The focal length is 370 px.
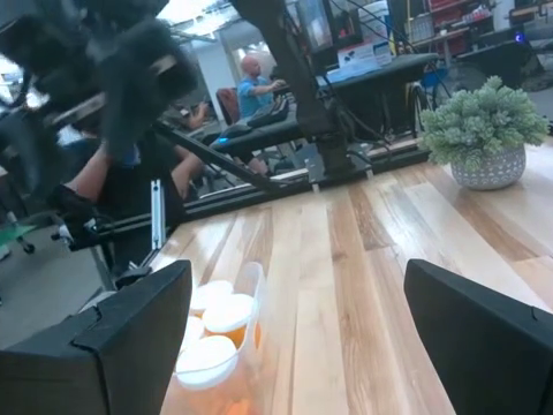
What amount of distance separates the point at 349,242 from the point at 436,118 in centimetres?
20.5

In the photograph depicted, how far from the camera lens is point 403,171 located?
710mm

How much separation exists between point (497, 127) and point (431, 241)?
0.525 feet

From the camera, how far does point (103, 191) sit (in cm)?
86.7

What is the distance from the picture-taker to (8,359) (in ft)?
0.132

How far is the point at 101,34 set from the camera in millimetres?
313

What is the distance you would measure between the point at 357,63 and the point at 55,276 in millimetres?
3091

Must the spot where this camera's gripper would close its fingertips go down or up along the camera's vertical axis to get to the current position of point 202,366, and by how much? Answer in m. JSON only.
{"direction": "down", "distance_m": 0.095}

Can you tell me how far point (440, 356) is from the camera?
0.295ft

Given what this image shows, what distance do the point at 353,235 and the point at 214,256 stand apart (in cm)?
22.4

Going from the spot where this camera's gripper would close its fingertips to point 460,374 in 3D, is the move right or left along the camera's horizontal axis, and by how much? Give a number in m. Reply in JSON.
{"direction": "right", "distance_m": 0.034}

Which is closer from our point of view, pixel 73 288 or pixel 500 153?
pixel 500 153

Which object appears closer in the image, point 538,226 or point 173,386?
point 173,386

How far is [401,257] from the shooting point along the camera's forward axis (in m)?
0.444

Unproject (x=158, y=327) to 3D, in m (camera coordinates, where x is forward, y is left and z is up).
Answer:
(0.081, 0.026, -0.026)

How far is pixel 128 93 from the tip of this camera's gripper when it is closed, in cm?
22.5

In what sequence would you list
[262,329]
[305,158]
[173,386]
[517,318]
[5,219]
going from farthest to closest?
[5,219] → [305,158] → [262,329] → [173,386] → [517,318]

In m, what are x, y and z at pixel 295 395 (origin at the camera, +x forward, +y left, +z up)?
(0.304, -0.015, -0.154)

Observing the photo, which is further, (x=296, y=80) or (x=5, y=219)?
(x=5, y=219)

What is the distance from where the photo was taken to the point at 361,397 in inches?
11.26

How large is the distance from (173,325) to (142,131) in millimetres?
224

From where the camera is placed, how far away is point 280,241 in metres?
0.582

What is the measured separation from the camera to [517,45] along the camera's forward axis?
3.980m

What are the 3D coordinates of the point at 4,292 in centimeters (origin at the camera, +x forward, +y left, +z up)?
(319.4, 241.0, -74.8)

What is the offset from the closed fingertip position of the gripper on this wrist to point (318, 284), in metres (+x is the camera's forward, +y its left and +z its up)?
(0.335, -0.042, -0.071)

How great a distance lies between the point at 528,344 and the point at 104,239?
915 mm

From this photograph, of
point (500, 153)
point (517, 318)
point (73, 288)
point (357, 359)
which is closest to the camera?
point (517, 318)
